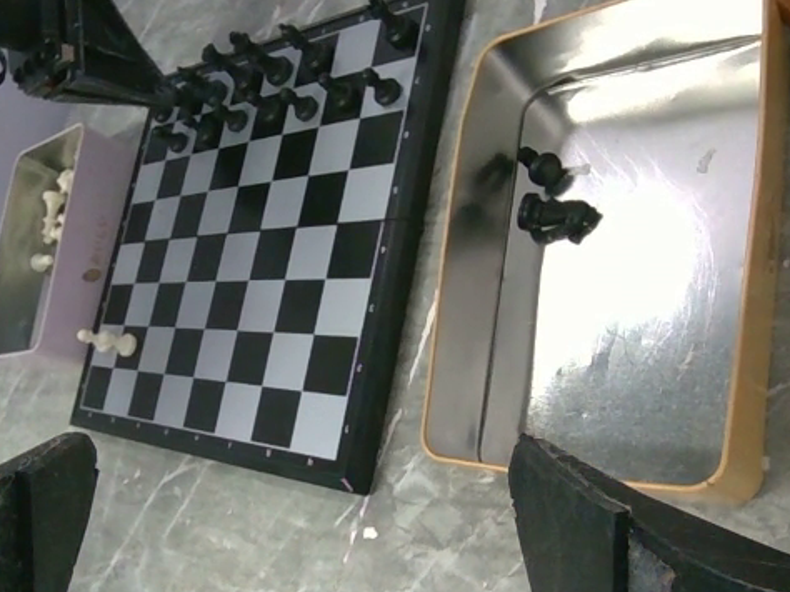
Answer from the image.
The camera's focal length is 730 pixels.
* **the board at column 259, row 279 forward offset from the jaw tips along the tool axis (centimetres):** 24
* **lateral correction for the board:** left
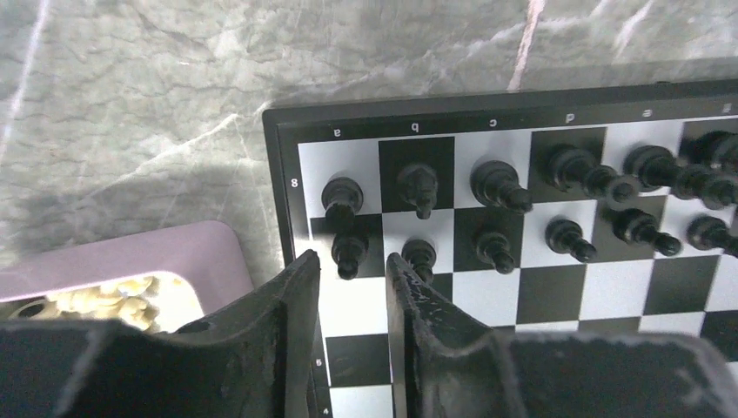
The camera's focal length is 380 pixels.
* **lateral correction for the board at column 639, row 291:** right
